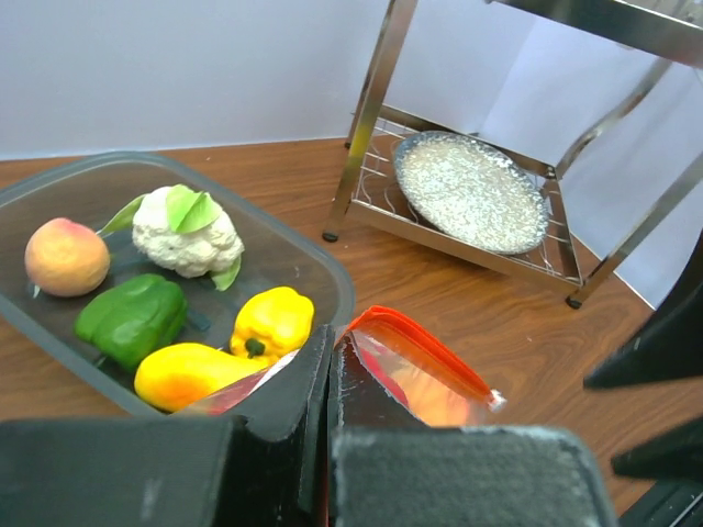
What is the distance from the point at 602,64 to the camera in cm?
75.0

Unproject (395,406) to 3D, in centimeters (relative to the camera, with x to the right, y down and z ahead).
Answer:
(0.7, 2.7, 8.2)

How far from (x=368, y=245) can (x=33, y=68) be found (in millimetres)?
469

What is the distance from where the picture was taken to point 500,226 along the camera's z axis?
66.4cm

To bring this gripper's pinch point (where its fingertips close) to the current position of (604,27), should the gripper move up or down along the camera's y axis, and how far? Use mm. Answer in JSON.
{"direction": "up", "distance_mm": 248}

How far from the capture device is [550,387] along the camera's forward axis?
53.2 cm

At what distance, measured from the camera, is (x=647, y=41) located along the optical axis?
0.400 m

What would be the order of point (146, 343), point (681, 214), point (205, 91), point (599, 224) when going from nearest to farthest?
point (146, 343)
point (205, 91)
point (681, 214)
point (599, 224)

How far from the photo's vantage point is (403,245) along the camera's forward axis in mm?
645

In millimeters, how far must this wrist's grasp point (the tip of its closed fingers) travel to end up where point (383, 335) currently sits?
26

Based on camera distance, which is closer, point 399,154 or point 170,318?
point 170,318

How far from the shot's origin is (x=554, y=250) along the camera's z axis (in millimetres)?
712

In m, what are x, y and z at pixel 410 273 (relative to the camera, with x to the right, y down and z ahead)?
(0.073, 0.010, 0.607)

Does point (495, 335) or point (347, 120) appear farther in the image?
point (347, 120)

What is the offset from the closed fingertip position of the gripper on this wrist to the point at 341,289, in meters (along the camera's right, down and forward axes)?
(-0.010, -0.001, 0.305)

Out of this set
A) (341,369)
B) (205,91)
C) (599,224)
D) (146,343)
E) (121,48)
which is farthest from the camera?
(599,224)

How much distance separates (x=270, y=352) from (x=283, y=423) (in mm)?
361

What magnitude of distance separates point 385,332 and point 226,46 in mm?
580

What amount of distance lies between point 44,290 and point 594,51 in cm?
90.6

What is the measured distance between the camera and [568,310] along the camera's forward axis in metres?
0.642

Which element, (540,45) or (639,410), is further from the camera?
(540,45)

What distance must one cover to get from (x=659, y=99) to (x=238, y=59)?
666 mm

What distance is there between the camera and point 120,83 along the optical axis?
564 millimetres

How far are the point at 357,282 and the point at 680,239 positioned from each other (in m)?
0.555

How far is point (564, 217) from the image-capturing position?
743 millimetres

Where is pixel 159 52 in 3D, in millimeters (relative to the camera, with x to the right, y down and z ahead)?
(-263, -285, 560)

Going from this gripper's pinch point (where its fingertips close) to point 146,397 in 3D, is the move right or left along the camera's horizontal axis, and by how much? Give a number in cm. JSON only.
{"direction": "left", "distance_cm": 17.6}
